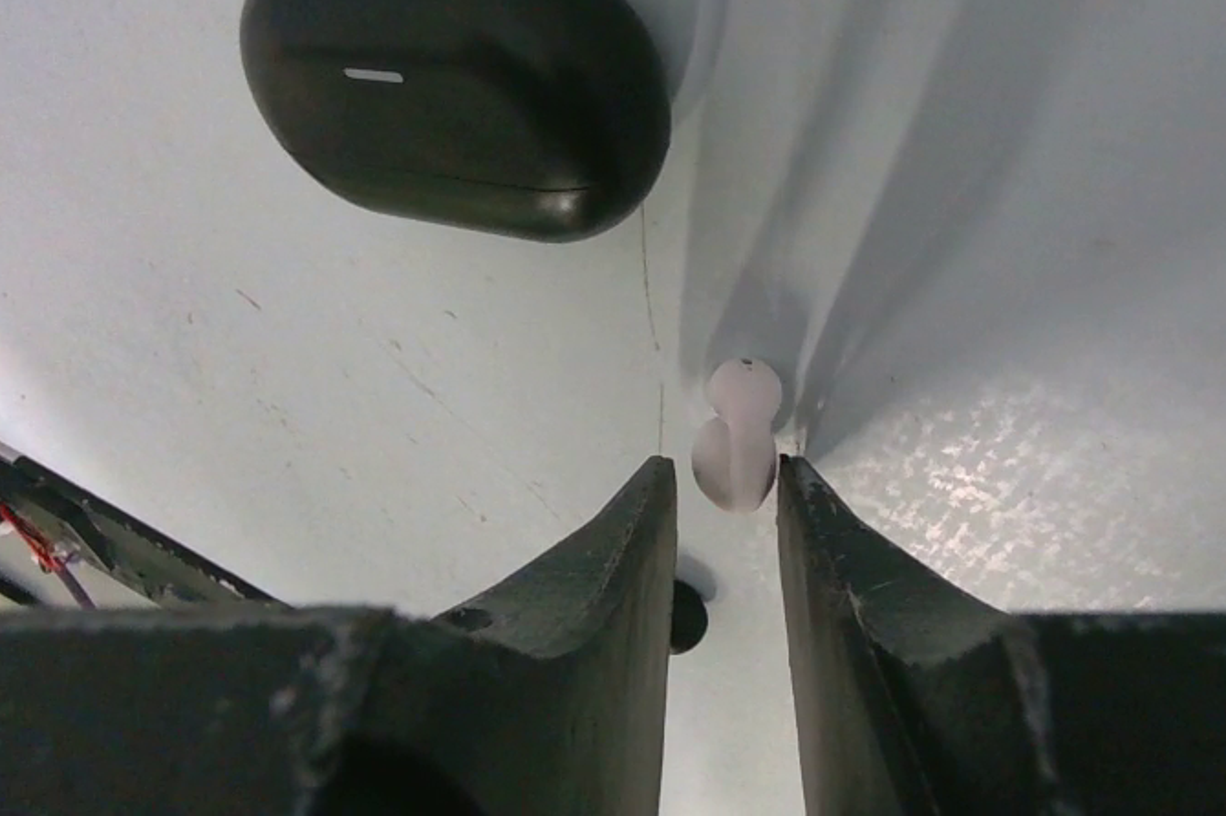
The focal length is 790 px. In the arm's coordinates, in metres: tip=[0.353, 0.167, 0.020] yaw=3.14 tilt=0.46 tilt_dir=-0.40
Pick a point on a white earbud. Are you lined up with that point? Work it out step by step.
White earbud: pixel (734, 452)
Spot straight below the gripper: (726, 470)
Error right in the image ≈ 0.002 m
Error up in the image ≈ 0.008 m
Image right, in the arm's axes = (cos(yaw), sin(yaw)) = (cos(3.14), sin(3.14)) = (-1.000, 0.002)
Image up, in the arm's axes = (-sin(yaw), cos(yaw)) = (-0.002, -1.000)
Move = error right * image right + error up * image up = 0.002 * (-1.000, 0.002) + 0.008 * (-0.002, -1.000) = (-0.002, -0.008) m
Goal = tip + move = (0.353, 0.167) + (-0.002, -0.008) = (0.351, 0.159) m
Length of the move = sqrt((-0.002)^2 + (-0.008)^2) = 0.008 m
Lined up (within 0.02 m)? 0.008 < 0.02, so yes
